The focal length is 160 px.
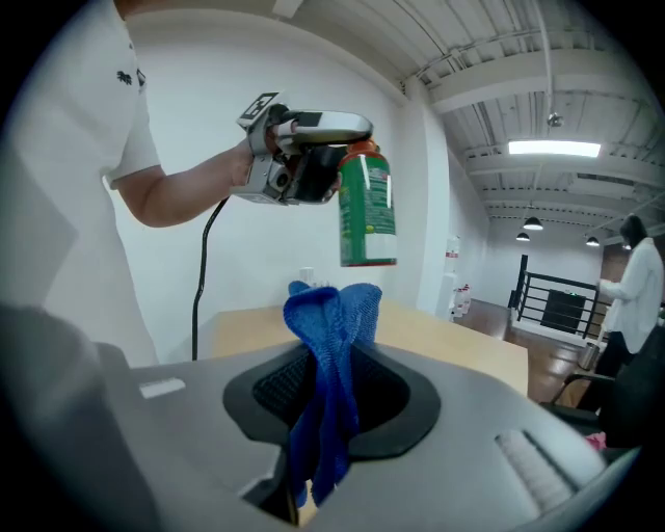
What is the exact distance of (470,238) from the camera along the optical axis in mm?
2791

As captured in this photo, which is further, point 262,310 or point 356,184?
point 262,310

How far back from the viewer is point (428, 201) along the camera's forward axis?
107.2cm

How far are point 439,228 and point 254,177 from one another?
148.2 centimetres

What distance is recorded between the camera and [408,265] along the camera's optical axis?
1208mm

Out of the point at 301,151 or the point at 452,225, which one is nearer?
the point at 301,151

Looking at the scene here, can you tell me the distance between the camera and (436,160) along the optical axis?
1126mm

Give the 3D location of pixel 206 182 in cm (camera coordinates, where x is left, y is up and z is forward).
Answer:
(18.0, 11.1, 16.7)

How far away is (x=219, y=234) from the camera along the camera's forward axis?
0.61 metres

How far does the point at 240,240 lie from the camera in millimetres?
670

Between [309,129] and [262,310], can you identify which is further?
[262,310]

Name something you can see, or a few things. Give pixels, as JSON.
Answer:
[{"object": "cloth", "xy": [330, 344]}]

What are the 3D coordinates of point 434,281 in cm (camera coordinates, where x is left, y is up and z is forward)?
(-91.7, -17.6, 131.2)

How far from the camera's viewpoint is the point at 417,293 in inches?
45.61

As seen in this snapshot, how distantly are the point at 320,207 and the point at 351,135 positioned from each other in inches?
30.76

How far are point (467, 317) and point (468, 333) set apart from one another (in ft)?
8.51

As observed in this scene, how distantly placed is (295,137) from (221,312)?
80.5cm

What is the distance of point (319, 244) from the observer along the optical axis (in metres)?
0.91
